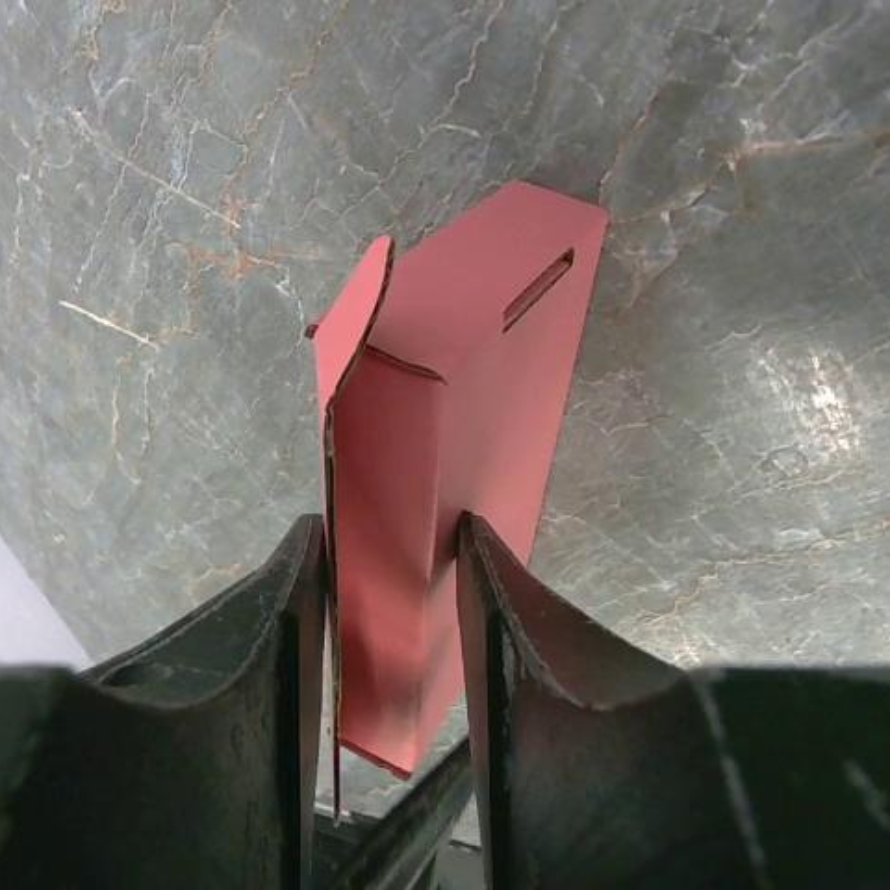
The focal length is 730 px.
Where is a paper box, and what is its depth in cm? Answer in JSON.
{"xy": [447, 353], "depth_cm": 11.7}
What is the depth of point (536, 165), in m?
0.167
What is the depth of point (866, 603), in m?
0.173
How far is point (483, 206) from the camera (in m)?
0.159
